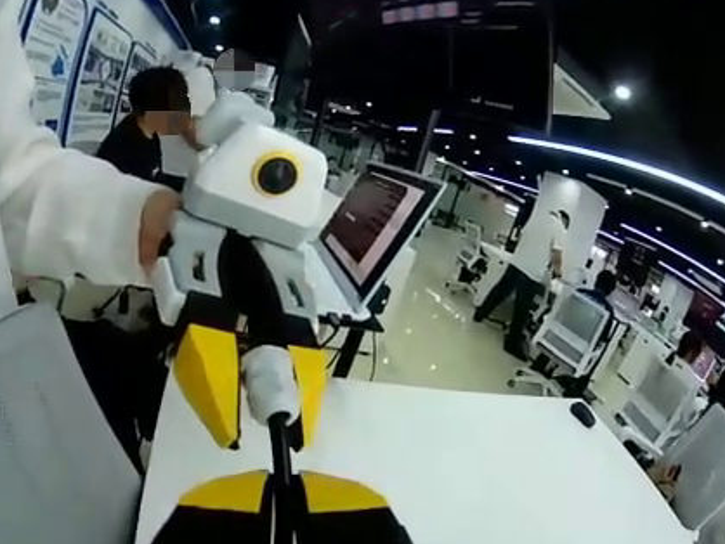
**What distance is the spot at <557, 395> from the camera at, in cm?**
265.3

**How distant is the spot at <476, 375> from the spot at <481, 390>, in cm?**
22.6

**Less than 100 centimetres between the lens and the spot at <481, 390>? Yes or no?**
No.

